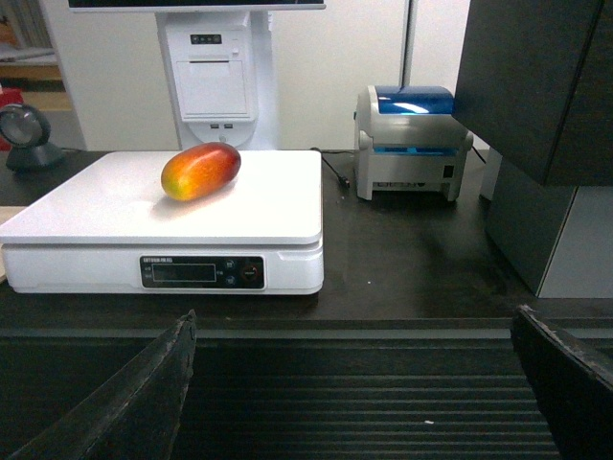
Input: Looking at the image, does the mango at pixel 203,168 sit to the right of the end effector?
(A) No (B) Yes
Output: (A) No
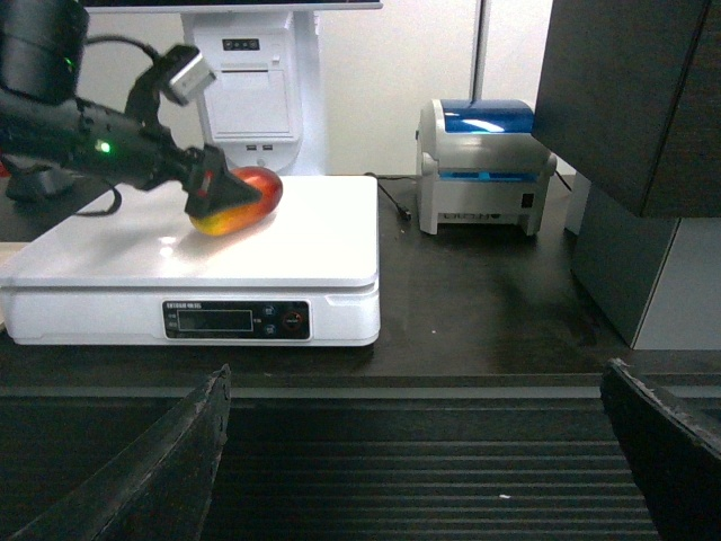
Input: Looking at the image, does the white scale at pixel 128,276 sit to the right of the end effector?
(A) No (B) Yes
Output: (A) No
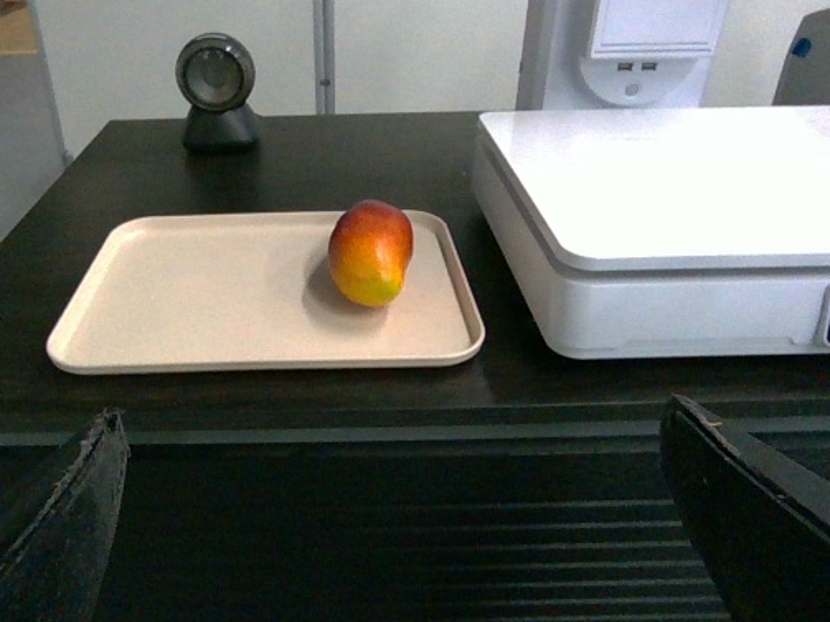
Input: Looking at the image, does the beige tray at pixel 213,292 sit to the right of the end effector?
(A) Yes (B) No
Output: (B) No
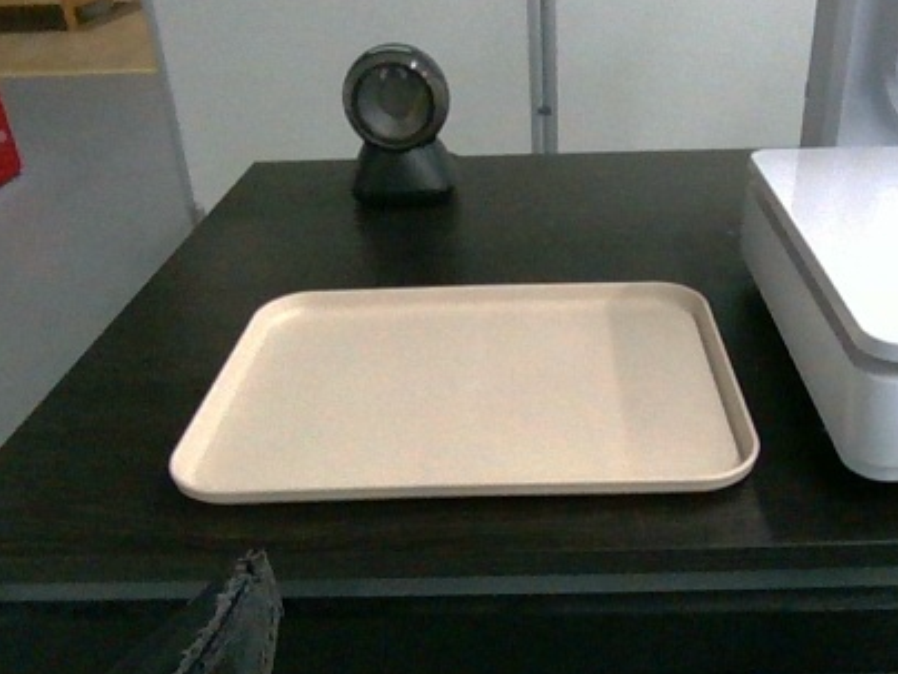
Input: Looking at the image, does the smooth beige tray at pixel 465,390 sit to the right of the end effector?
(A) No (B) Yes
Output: (A) No
